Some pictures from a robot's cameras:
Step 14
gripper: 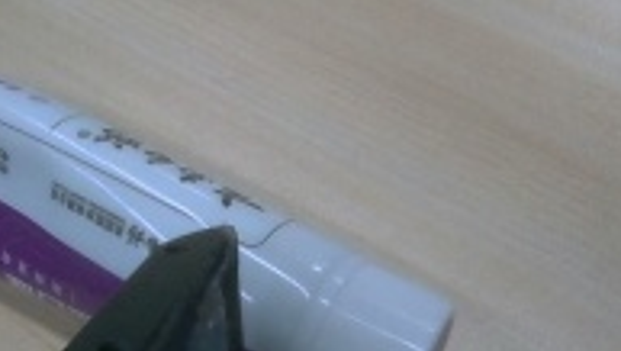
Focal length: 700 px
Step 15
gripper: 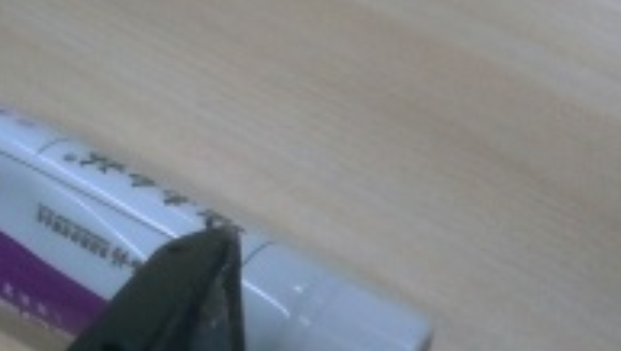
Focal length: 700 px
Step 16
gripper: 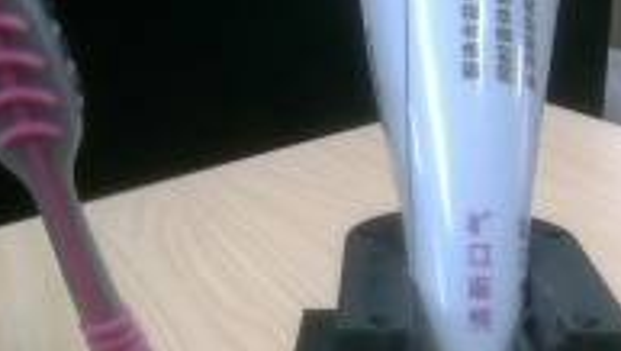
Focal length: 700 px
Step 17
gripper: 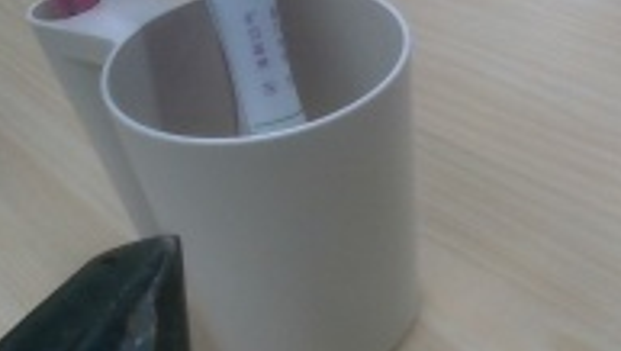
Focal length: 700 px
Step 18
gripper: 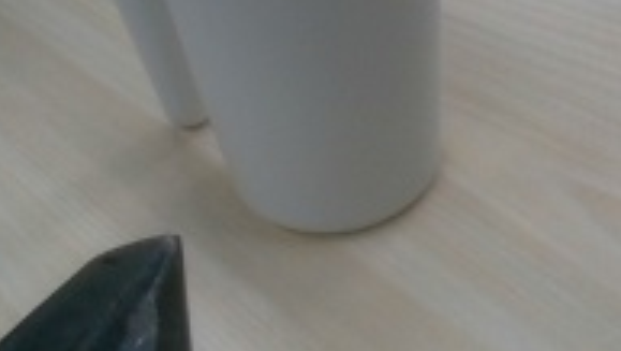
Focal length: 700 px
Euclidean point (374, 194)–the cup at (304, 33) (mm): 59
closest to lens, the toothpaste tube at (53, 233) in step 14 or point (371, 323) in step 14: point (371, 323) in step 14
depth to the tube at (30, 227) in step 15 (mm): 128
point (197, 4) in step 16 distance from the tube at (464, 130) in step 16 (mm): 645
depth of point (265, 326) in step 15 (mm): 109
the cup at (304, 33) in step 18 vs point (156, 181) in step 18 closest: cup at (304, 33) in step 18
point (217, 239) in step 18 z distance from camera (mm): 226
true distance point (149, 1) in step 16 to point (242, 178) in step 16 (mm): 259
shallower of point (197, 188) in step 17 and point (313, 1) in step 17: point (197, 188) in step 17
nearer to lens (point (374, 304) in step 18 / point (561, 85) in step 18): point (374, 304) in step 18
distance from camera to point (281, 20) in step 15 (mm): 187
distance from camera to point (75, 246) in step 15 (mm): 124
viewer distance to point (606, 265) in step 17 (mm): 228
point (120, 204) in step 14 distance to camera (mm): 120
